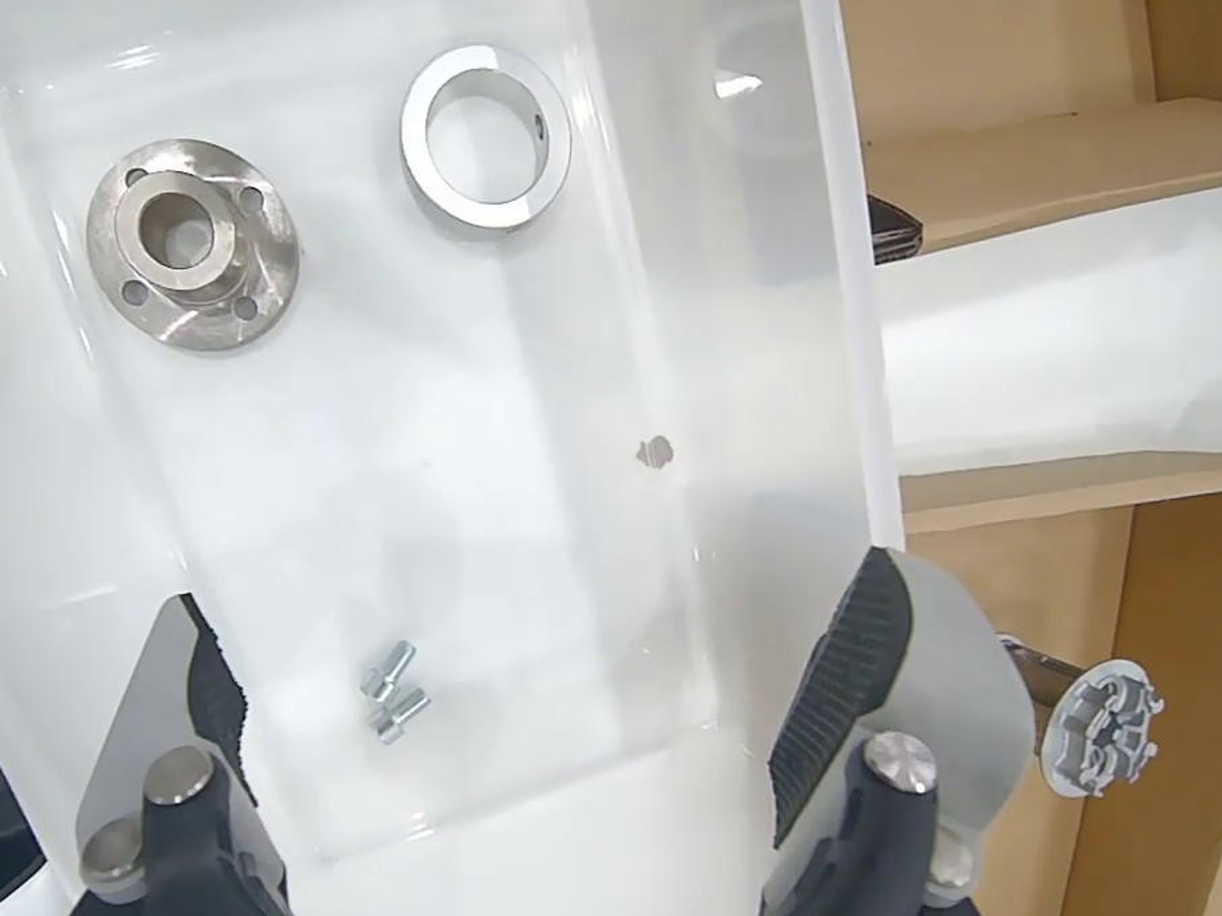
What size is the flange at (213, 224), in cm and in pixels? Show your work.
Physical size ≈ 5.9 cm
Edges: (122, 316), (263, 175)
Size in the image = sqrt((263 - 122)^2 + (316 - 175)^2) = 199 px
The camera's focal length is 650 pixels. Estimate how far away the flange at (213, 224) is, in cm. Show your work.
Depth = focal length * physical size / size in the image = 650 * 5.9 / 199 = 19.3 cm
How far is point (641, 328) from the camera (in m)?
0.226
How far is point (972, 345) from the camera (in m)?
0.259
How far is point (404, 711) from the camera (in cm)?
24.1
